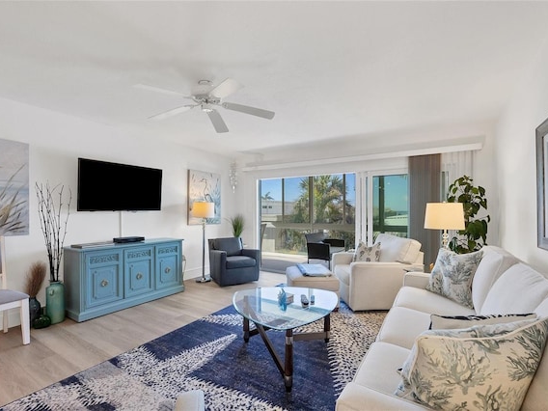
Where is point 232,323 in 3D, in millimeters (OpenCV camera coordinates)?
(-435, 1270, 2934)

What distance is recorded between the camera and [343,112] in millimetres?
3192

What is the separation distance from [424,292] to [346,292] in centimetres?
108

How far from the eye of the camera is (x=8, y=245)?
2.99 meters

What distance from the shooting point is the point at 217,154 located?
5605 mm

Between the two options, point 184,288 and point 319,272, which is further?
point 184,288

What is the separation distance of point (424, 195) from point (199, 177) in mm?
3832

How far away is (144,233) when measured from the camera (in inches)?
169

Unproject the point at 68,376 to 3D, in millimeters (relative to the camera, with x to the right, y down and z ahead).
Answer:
(-1538, 1282, 2087)

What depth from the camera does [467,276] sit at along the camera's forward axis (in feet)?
7.24

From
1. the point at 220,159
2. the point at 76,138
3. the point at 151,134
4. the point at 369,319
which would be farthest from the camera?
the point at 220,159

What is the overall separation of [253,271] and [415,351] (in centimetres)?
384

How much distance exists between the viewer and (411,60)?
81.2 inches

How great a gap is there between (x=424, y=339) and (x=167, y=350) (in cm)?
224

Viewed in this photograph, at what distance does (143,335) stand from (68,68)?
8.16ft

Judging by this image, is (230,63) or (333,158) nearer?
(230,63)

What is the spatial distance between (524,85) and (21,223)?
516 cm

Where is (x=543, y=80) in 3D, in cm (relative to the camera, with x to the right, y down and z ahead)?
(194, -90, 188)

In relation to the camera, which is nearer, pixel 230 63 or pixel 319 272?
pixel 230 63

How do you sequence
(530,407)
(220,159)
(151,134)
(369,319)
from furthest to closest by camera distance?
(220,159) → (151,134) → (369,319) → (530,407)

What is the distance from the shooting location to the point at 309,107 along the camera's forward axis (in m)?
3.05

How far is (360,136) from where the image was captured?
4.25 metres

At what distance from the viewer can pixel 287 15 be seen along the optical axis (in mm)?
1616
